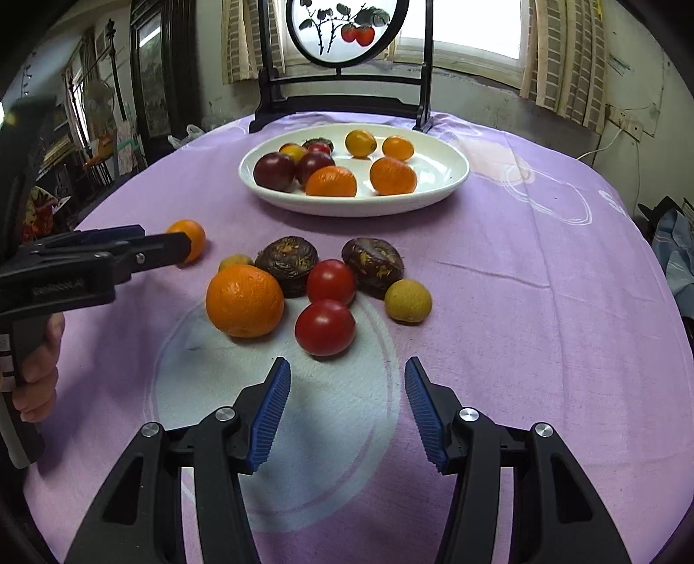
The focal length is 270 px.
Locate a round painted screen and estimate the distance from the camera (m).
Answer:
[343, 100], 0.426 m

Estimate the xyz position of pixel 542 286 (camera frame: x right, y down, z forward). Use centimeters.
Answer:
(15.6, -0.8, 17.5)

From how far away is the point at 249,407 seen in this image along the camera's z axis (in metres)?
0.081

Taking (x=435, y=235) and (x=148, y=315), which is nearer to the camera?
(x=148, y=315)

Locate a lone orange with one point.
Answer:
(195, 237)

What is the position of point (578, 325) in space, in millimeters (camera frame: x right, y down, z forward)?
(175, 23, 147)

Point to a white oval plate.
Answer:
(451,182)

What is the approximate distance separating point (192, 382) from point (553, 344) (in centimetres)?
23.3

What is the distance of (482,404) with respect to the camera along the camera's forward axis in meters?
0.124

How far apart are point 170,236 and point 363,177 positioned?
0.212m

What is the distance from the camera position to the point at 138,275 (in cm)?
19.5

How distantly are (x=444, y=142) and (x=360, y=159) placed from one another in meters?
0.112

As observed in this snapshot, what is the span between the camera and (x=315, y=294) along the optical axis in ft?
0.505

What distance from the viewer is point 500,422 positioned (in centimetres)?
11.5

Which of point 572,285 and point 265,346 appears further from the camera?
point 572,285

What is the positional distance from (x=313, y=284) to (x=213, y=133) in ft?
1.740

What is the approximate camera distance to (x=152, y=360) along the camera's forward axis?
14.1 cm

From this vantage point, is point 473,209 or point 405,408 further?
point 473,209

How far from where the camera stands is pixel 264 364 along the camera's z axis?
14.4cm

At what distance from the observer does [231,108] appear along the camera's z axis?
1.121 meters
